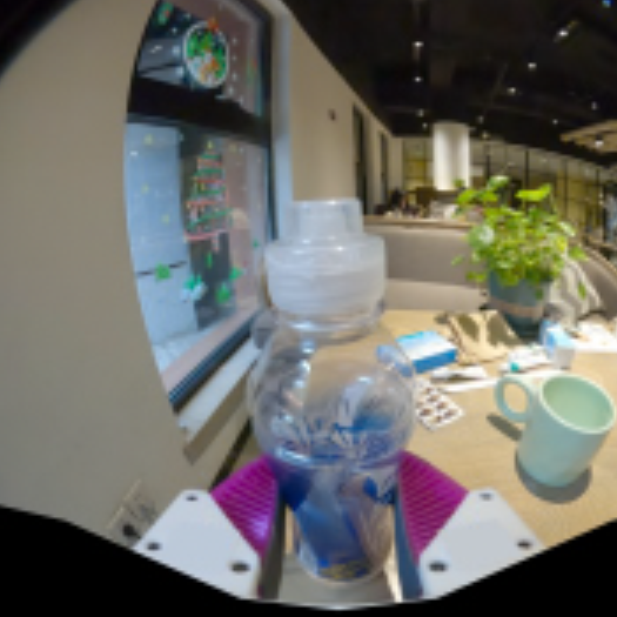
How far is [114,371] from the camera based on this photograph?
1.914ft

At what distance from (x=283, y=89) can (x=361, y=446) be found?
6.595ft

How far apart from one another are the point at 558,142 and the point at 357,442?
23.111ft

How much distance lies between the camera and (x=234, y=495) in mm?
95

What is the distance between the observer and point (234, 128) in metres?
1.258

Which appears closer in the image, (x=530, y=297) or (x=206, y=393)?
(x=530, y=297)

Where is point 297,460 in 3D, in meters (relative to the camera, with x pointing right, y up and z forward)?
(-0.004, -0.047, 0.088)

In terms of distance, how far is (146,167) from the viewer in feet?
2.696

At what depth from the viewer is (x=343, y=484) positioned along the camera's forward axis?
0.088 metres

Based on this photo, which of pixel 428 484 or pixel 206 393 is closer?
pixel 428 484

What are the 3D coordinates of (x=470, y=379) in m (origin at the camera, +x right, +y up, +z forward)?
(0.226, -0.097, 0.382)

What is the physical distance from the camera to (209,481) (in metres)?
0.934

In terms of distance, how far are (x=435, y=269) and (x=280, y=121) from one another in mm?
1265

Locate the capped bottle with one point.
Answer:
(326, 379)

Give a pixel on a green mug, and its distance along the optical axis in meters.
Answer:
[565, 424], 0.175 meters

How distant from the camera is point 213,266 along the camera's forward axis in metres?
1.300

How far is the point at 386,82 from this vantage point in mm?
3843

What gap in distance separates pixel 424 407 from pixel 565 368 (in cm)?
28.1

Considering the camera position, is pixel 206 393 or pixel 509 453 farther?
pixel 206 393
